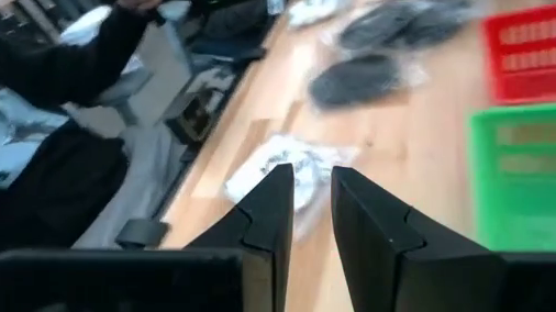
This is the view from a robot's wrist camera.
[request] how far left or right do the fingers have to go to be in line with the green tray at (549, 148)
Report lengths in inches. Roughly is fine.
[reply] right by 6
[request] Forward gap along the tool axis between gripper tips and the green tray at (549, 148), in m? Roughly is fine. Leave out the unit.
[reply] 0.11
